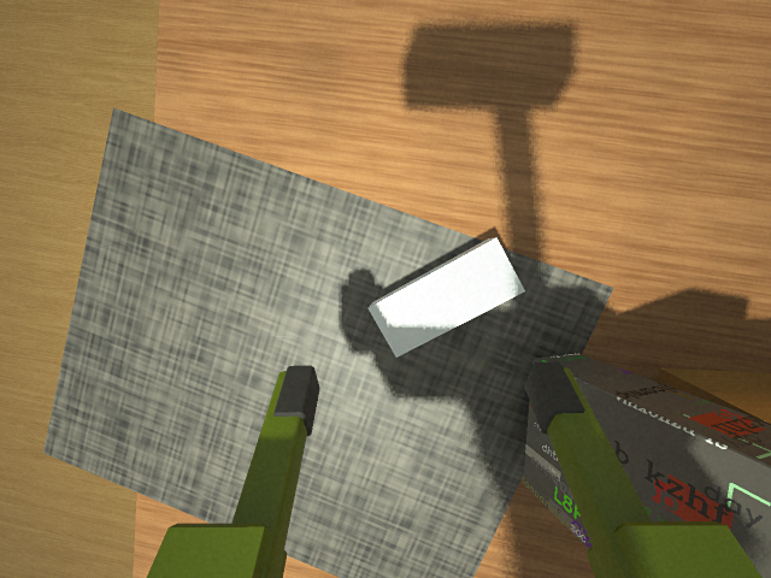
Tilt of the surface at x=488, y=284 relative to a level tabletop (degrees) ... 0
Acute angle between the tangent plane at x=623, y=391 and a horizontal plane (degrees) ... 90
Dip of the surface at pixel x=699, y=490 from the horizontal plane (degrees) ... 66
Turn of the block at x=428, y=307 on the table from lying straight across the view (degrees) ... 30
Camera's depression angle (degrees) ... 81
